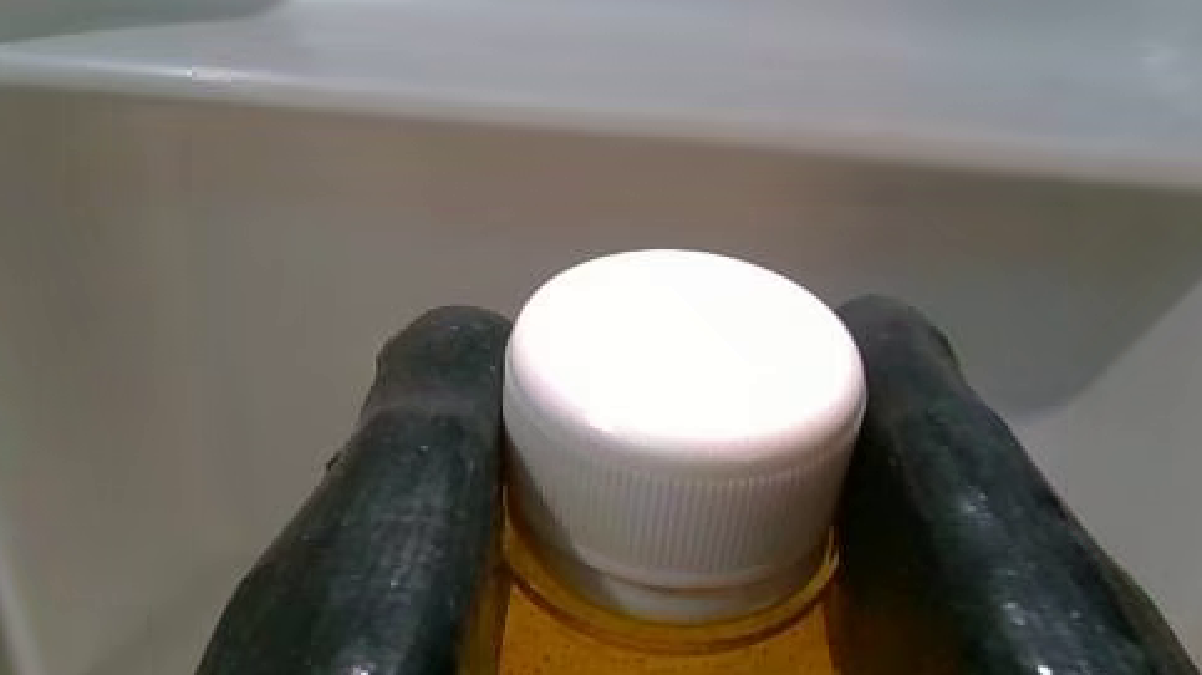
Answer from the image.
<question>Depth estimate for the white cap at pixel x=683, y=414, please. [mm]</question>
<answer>70 millimeters, roughly.</answer>
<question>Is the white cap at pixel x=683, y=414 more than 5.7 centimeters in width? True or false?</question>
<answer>false</answer>
